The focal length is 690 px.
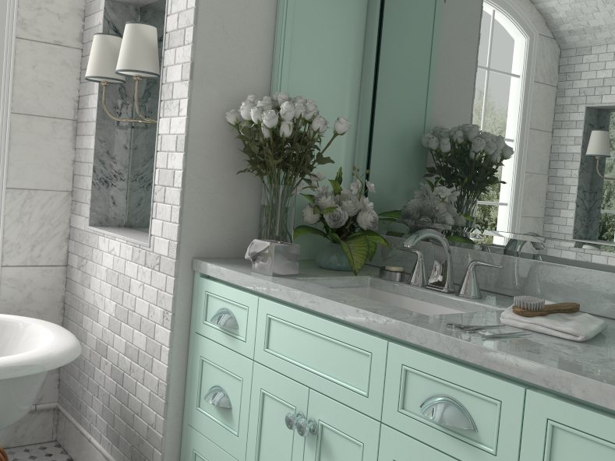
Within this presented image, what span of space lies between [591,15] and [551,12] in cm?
14

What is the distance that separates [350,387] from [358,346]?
4.7 inches

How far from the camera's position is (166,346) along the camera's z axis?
260 cm

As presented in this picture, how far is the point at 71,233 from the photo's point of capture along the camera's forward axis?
3491 mm

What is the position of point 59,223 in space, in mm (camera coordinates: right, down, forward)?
(-1268, -38, 3477)

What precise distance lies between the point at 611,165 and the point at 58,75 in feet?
8.47

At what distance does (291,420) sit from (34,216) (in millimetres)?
2005

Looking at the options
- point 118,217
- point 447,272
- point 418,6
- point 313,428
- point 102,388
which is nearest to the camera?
point 313,428

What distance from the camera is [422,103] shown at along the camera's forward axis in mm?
2673

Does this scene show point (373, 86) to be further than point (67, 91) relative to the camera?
No

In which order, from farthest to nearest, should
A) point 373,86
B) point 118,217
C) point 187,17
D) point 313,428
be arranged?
point 118,217 → point 373,86 → point 187,17 → point 313,428

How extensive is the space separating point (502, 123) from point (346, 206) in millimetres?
617

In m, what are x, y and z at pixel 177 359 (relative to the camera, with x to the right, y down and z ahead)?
(-0.49, 0.49, 2.61)

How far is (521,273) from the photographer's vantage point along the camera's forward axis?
230cm

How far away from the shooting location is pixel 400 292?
7.94ft

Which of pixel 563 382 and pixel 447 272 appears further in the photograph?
pixel 447 272

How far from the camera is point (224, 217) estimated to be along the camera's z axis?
267 centimetres

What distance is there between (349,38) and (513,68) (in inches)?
30.6

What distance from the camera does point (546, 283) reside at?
223cm

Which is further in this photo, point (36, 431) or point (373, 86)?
point (36, 431)

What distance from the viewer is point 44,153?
3388mm

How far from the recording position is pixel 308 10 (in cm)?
273

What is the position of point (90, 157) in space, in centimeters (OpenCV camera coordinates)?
(-106, -35, 331)
